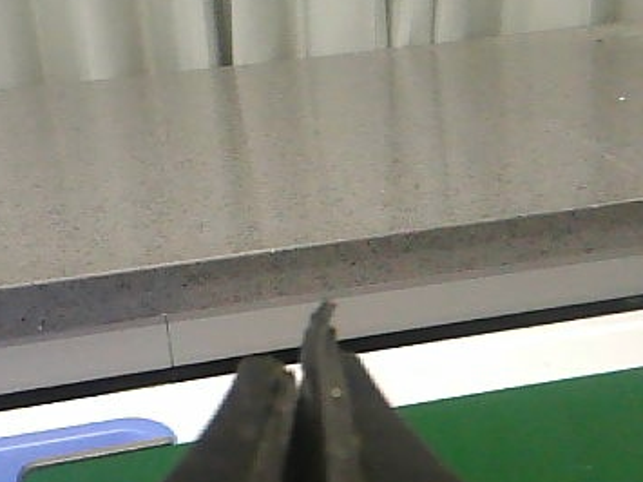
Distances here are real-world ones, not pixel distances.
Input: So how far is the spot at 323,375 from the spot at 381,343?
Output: 57.5 cm
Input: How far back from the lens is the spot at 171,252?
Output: 63.3 cm
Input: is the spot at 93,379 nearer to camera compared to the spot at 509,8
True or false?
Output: true
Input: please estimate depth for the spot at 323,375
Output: 10.9 cm
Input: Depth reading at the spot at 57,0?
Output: 114.0 cm
